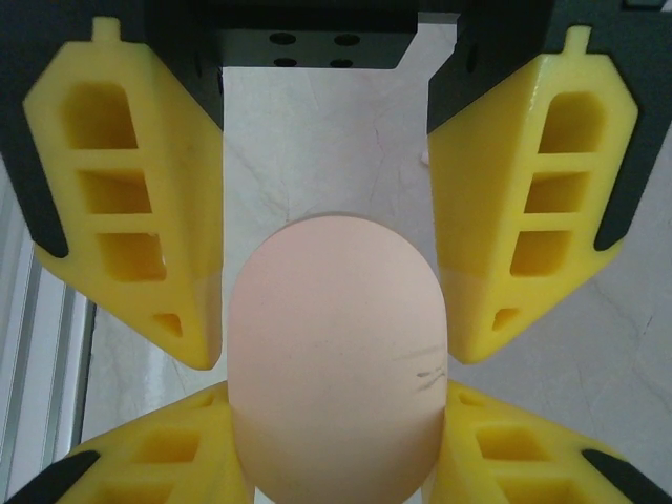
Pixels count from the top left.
[request] What is the current distance between the fingertips and the pink case at (334,420)? Measure in mm.
[reply] 21 millimeters
